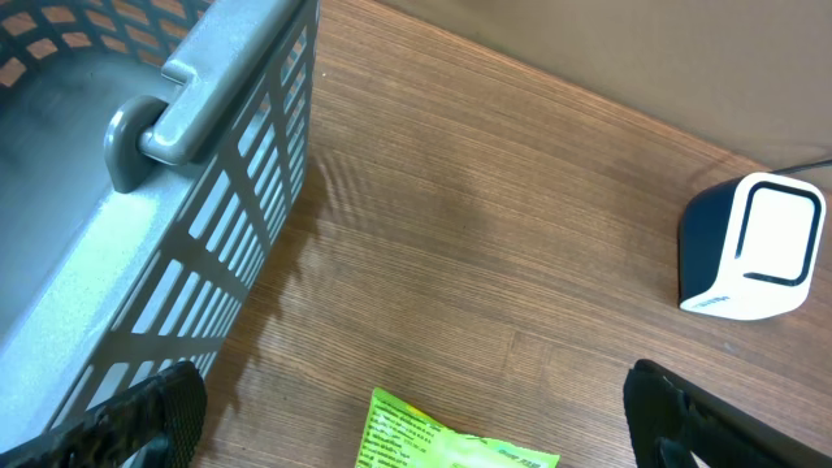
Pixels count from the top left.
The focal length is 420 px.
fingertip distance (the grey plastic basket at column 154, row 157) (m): 0.096
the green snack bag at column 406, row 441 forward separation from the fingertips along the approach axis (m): 0.140
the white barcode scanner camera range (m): 0.358
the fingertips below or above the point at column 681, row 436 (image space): above
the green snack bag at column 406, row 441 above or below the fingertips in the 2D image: below
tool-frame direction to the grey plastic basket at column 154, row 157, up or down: up
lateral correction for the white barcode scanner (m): 0.286 right
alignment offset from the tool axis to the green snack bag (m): 0.008 left, then 0.200 down
